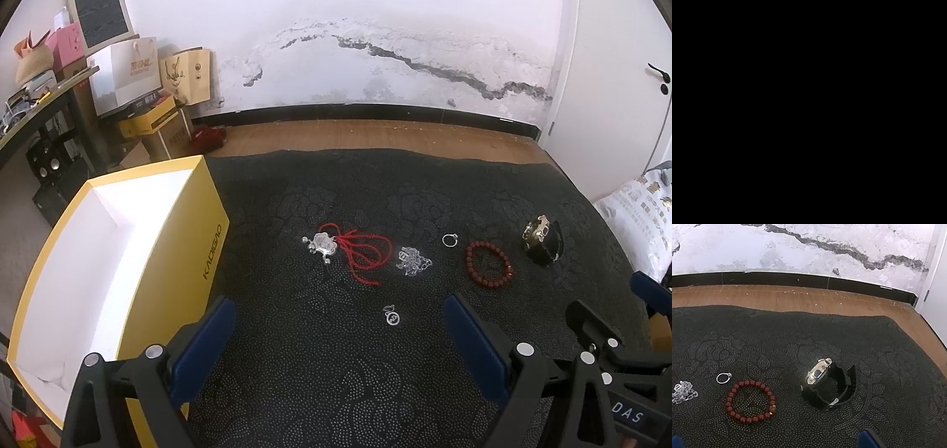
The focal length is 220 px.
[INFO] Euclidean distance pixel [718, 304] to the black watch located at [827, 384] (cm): 122.4
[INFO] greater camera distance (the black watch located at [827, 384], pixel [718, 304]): pixel [718, 304]
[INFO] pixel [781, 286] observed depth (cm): 159.8
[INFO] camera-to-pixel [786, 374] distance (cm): 30.9
